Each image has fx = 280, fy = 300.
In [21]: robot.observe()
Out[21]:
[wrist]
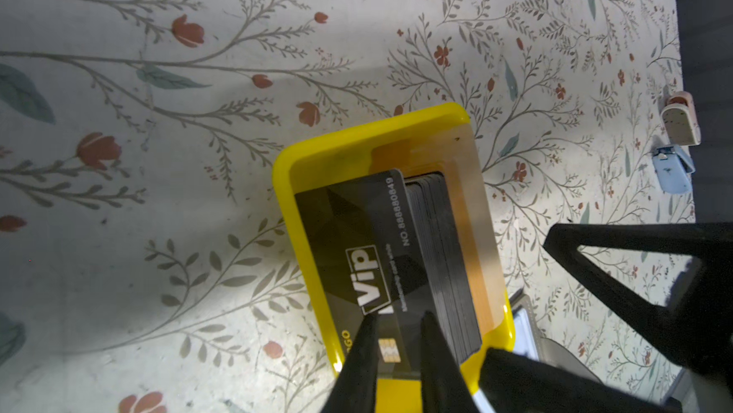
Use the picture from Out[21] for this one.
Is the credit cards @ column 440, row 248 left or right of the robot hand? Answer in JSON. {"answer": "right"}
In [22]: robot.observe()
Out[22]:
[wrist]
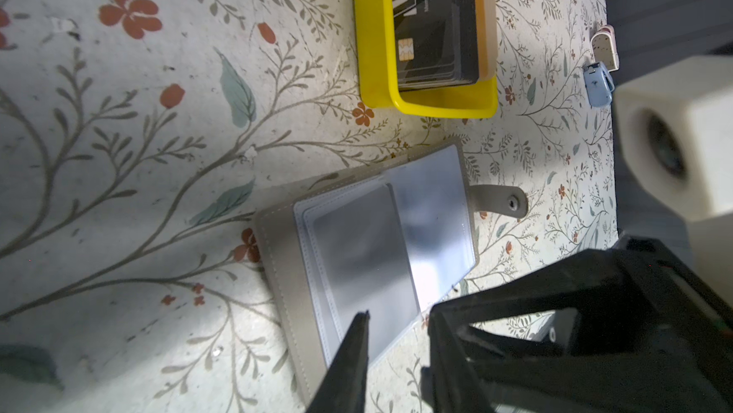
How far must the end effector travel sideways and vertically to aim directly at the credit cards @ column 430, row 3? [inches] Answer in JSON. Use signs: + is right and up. {"right_in": 0.8, "up_in": 3.7}
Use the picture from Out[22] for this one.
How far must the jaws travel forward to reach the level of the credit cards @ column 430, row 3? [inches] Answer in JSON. {"answer_in": 4.6}
